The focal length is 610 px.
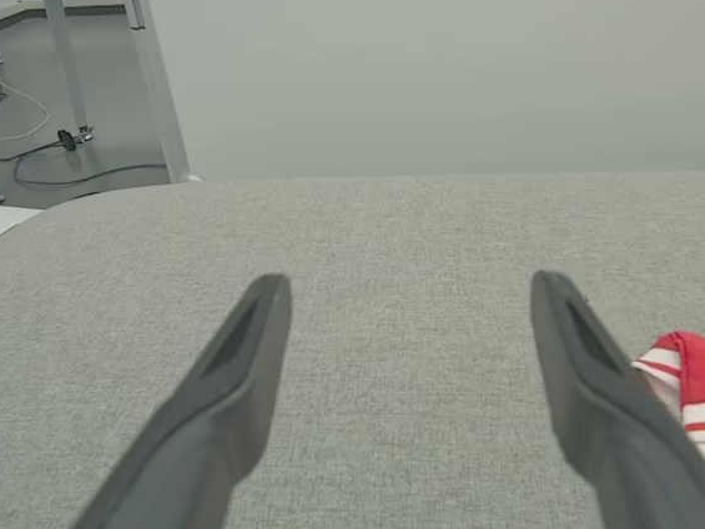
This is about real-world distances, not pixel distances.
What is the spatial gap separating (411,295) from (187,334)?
119 mm

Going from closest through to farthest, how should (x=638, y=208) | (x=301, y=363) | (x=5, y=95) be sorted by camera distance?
(x=301, y=363) → (x=638, y=208) → (x=5, y=95)

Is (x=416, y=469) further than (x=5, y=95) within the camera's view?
No

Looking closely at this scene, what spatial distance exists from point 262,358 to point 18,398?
26.5 cm

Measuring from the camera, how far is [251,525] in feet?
0.75

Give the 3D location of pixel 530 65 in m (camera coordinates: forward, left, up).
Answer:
(0.626, -0.188, 0.210)

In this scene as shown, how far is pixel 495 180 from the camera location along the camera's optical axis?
1.477 feet

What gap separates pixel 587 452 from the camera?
81mm

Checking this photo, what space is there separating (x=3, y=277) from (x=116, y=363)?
0.15 m

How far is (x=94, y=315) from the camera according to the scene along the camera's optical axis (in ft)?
1.15

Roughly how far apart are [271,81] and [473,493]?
565 millimetres

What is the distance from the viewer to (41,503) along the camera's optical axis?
247mm

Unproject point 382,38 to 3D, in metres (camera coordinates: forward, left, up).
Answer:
(0.637, -0.032, 0.241)

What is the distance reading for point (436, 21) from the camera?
24.34 inches

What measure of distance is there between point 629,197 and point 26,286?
39.7 centimetres

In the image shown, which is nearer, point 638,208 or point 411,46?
point 638,208

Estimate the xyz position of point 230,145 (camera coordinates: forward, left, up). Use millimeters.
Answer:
(750, 148, 147)

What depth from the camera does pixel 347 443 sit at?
25.2cm

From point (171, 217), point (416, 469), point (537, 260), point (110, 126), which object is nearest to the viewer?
point (416, 469)

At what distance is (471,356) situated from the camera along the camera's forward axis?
28.4cm

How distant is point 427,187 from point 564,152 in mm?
300

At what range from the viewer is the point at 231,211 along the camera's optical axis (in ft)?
1.45
